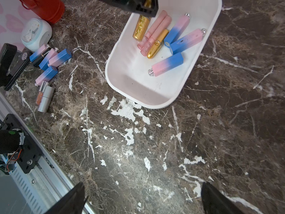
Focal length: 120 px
Tell me whether the silver tube at x=46, y=98 is left or right of the end effector. Tell me briefly.
Answer:
That's left.
Camera distance of the silver tube at x=46, y=98? Tell me briefly.
Answer:
35.7 cm.
